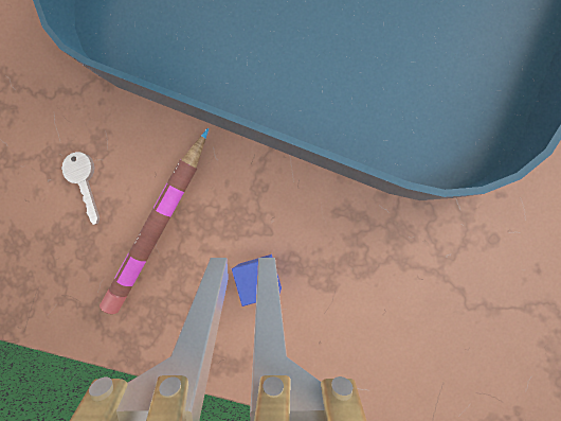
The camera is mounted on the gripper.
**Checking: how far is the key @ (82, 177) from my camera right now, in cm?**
20.1

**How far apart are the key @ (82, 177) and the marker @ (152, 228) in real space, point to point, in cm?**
6.5

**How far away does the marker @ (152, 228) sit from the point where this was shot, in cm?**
18.8

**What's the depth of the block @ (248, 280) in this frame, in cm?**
17.3

